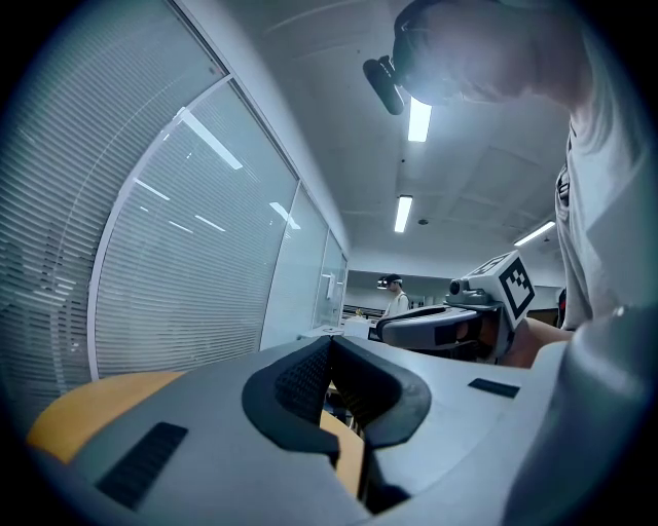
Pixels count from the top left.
Q: Compare the depth of the point at x=376, y=261 and the point at x=203, y=238. Which is farther? Answer in JSON.
A: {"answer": "point at x=376, y=261"}
Q: Is the point at x=263, y=157 at less than 800 millimetres from the camera? Answer in JSON.
A: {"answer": false}
Q: dist the point at x=190, y=257 to the point at x=376, y=125 (mm)? Answer in JSON.
A: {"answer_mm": 2746}
Q: I want to know how far the point at x=190, y=257 is from the camera. (Unit: mm) Answer in JSON.
A: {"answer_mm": 642}
Q: Range to the point at x=249, y=306 (mm)? Answer in JSON.
A: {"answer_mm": 1067}
Q: Which one's nearer, the point at x=344, y=258 or the point at x=376, y=125? Answer in JSON.
A: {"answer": "point at x=376, y=125"}
